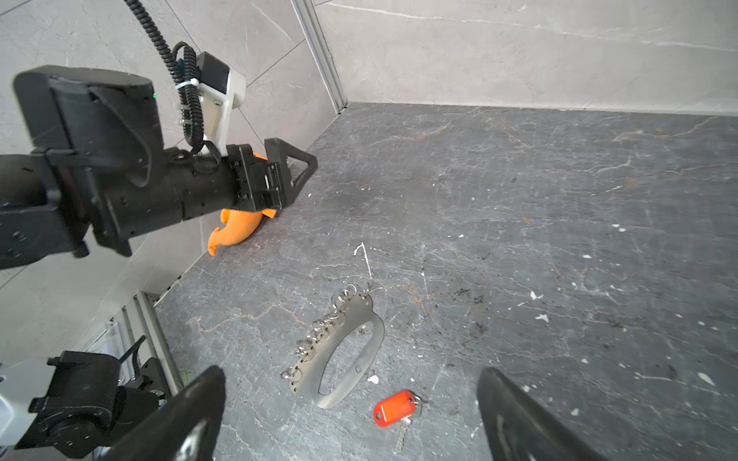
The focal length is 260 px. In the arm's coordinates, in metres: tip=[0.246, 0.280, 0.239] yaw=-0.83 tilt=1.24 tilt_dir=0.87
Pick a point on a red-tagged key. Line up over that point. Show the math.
Red-tagged key: at (393, 408)
Going straight down, the gripper lands at: (431, 444)
Gap right in the image ≈ -0.034 m
Gap up in the image ≈ 0.030 m
Image right, in the arm's axes = (cos(yaw), sin(yaw)) = (cos(-0.83), sin(-0.83)) = (0.675, -0.738)
Image up, in the arm's axes = (-sin(yaw), cos(yaw)) = (0.738, 0.675)
Move = gap right · image right + gap up · image up = -0.034 · (0.675, -0.738) + 0.030 · (0.738, 0.675) = (-0.001, 0.045) m
New position = tip + move = (0.246, 0.280) + (-0.001, 0.045) = (0.245, 0.325) m
Length of the move = √((-0.001)² + 0.045²) = 0.045 m
Lined up to begin with (within 0.02 m)? 0.045 ≥ 0.02, so no
